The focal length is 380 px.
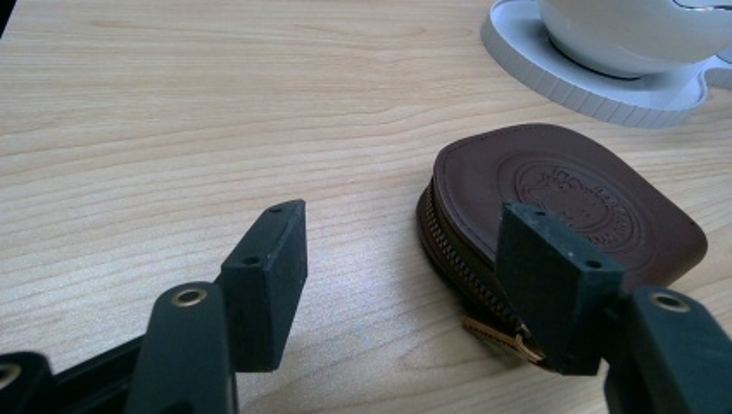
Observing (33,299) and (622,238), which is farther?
(622,238)

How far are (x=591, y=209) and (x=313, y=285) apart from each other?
10.9 centimetres

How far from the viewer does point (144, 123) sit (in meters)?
0.168

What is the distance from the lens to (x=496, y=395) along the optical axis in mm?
120

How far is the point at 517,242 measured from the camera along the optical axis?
0.087m

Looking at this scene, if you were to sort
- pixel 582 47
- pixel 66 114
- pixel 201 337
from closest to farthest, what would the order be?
pixel 201 337 → pixel 66 114 → pixel 582 47

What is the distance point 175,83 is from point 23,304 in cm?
12.1

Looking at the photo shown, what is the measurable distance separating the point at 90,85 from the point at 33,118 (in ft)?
0.097

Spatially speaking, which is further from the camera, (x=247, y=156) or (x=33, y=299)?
(x=247, y=156)

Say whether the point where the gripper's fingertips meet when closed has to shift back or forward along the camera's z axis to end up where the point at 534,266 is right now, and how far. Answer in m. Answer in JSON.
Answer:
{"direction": "back", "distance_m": 0.032}

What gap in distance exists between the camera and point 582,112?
9.63 inches

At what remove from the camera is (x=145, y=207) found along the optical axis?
5.54 inches

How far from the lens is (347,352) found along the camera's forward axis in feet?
0.396

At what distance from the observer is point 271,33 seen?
9.39 inches

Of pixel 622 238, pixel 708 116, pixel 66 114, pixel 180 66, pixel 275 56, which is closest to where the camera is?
pixel 622 238

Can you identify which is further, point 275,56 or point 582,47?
point 582,47

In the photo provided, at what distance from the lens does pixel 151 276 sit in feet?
0.409

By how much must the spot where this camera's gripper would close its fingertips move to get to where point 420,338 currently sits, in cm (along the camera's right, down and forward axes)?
(0.9, 3.9, 1.6)

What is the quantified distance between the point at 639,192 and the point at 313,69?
6.94 inches

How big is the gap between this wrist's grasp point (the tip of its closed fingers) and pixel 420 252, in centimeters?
4.2

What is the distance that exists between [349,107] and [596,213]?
0.128m

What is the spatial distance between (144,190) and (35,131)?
0.056 m

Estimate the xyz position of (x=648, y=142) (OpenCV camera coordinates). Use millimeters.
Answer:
(182, -41, 238)

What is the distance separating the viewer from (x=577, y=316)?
6.8cm

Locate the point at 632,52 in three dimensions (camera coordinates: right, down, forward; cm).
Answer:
(16.6, -9.5, 22.9)

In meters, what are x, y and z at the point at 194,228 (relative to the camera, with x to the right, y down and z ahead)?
(-0.064, 0.008, 0.139)

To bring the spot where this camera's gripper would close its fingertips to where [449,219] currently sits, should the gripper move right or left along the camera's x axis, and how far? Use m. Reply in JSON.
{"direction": "right", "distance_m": 0.018}
